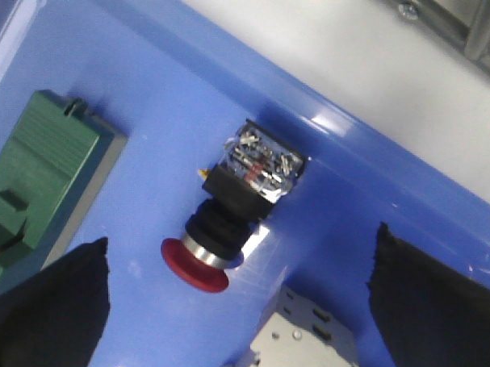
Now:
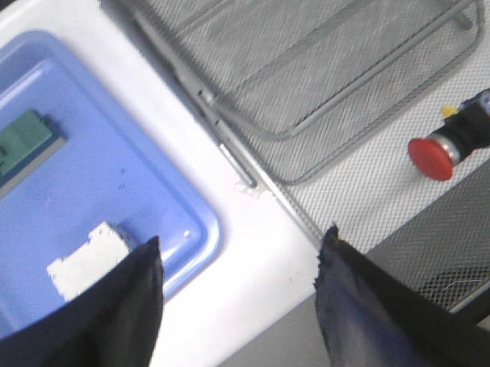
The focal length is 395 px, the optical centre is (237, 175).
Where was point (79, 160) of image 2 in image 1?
[166, 169]
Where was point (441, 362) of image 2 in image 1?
on the gripper
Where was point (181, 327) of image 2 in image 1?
out of view
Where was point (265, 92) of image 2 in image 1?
out of view
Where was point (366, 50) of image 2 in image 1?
out of view
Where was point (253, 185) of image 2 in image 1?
out of view
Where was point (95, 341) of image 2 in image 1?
on the gripper
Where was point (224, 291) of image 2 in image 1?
out of view
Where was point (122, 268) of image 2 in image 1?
on the gripper
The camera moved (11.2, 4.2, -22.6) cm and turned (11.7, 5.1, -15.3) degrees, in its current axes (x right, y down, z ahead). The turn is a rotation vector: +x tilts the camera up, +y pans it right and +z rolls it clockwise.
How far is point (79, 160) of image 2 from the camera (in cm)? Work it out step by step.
Match in image 1: (166, 169)
Lens distortion: small
With the camera's turn undone = (166, 169) rotated by (-11.7, -5.1, 15.3) degrees = (121, 226)
Disparity in y = 226 - 160 = 66 px
Pixels from centre = 226 - 175 = 51 px
Depth = (focal length * move down - pixels from centre * move ahead) / disparity = (395 * 4.2 - 51 * (-22.6)) / 66 = (1659 - (-1152.6)) / 66 = 2811.6 / 66 = 42.6 cm
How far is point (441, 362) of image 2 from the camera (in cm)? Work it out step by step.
Match in image 1: it moves with the camera, so can't triangulate
Depth by eye ≈ 6.2 cm
